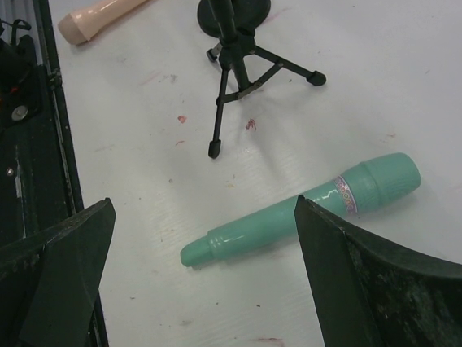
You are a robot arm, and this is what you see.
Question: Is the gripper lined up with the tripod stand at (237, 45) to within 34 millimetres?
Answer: no

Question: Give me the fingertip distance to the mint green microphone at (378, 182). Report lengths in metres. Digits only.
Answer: 0.199

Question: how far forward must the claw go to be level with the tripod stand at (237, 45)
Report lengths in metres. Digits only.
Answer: 0.215

